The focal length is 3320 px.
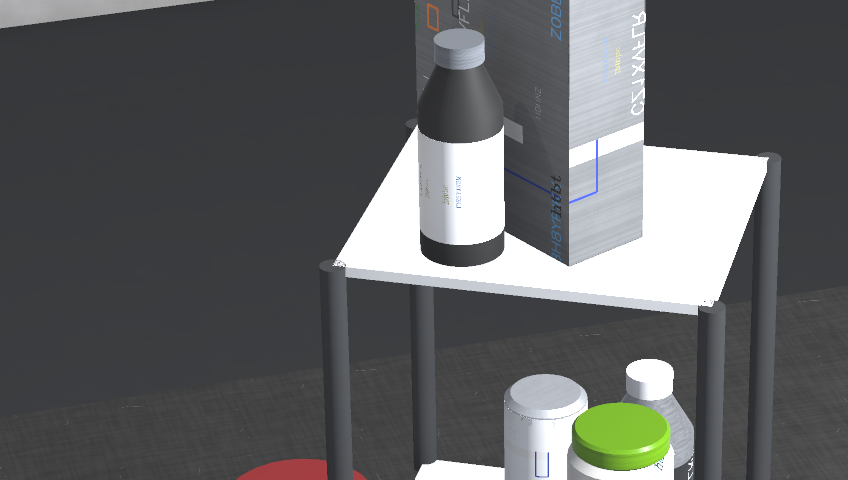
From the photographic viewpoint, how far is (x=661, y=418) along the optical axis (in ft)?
6.773

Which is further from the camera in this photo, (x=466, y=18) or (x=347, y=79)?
(x=347, y=79)

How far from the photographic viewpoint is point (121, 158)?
4378 mm

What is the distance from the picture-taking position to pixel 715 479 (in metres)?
1.993

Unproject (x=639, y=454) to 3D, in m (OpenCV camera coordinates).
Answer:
(0.132, 0.132, 2.033)

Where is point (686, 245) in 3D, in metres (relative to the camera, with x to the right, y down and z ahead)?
(0.159, 0.003, 2.014)

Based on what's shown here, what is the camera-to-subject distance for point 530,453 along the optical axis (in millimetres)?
2097

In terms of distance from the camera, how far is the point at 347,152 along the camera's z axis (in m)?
4.380

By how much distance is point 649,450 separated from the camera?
2.035 meters

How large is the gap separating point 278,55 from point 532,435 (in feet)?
8.562

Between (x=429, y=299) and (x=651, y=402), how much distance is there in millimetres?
198

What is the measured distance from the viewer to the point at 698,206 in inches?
81.07

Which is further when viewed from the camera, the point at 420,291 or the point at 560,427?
the point at 420,291

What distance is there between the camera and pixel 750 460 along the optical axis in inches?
87.28

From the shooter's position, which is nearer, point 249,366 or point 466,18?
point 466,18

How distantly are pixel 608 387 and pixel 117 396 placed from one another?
152.5cm

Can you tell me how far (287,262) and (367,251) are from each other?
2.101 m
